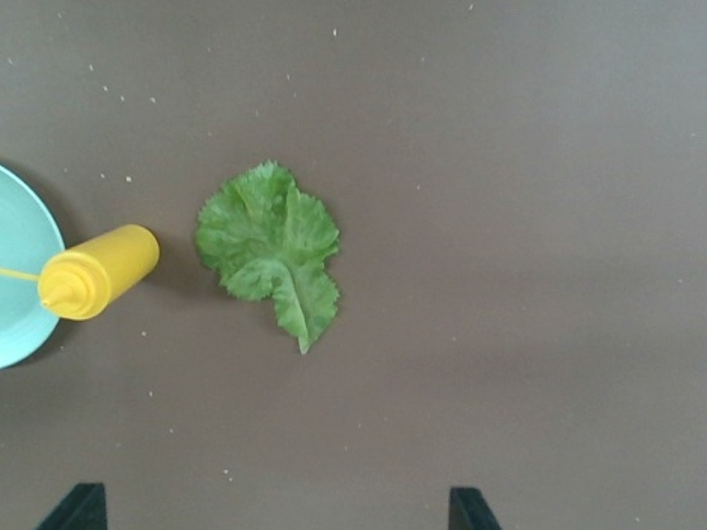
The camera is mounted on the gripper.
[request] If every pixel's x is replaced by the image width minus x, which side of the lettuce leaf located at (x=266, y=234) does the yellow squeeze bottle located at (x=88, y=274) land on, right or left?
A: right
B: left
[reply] A: right
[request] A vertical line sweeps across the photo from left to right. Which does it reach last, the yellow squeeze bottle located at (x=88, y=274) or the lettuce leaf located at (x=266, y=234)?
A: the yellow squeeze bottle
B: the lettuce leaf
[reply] B: the lettuce leaf
